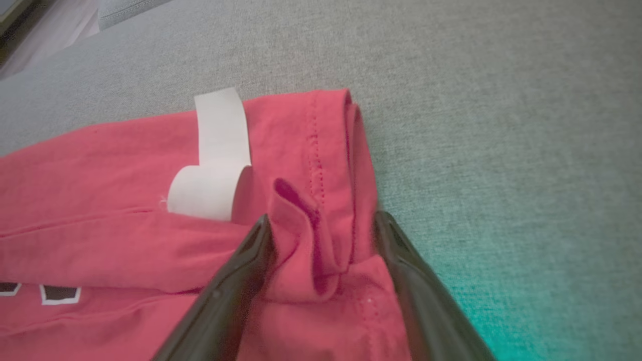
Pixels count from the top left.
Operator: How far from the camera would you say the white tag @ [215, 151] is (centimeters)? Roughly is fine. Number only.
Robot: 11
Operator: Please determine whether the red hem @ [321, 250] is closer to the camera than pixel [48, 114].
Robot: Yes
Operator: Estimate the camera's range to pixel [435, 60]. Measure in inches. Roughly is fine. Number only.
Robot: 5
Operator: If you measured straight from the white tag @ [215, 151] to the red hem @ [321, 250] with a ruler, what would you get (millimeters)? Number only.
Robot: 69
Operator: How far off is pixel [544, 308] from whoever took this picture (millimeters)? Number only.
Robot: 79
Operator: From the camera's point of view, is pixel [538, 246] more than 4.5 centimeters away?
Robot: Yes
